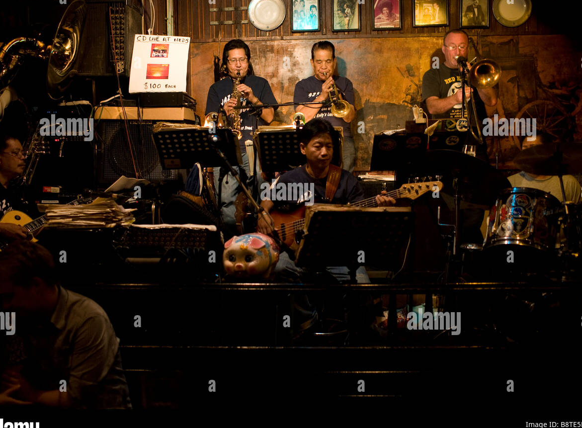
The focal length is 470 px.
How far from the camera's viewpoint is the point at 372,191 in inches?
248

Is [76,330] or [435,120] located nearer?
[76,330]

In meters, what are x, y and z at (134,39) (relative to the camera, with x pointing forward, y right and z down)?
(6.80, -2.26, -2.53)

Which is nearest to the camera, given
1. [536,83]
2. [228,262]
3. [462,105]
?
[228,262]

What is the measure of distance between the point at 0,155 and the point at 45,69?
2170 millimetres

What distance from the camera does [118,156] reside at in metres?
6.41

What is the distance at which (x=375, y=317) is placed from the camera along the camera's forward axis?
14.5ft

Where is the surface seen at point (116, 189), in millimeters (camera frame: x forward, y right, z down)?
(4901, -1818, -254)

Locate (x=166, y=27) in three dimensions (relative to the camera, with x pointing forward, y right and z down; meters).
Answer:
(7.75, -2.04, -3.07)

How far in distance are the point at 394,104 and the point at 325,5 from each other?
78.7 inches

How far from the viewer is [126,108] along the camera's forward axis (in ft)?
21.3

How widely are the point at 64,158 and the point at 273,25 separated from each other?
3.91m

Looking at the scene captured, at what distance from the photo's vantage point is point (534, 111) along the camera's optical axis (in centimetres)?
765

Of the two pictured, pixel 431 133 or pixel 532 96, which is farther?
pixel 532 96

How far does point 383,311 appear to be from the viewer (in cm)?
500

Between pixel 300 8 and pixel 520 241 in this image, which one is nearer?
pixel 520 241

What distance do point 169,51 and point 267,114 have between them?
1.62 m

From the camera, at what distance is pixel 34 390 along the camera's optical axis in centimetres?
249

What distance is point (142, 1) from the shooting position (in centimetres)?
782

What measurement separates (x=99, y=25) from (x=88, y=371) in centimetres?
595

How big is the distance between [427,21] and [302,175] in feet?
15.0

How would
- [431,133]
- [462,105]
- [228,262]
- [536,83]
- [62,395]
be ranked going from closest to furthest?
[62,395] < [228,262] < [431,133] < [462,105] < [536,83]

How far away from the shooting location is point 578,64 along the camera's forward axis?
7644 mm
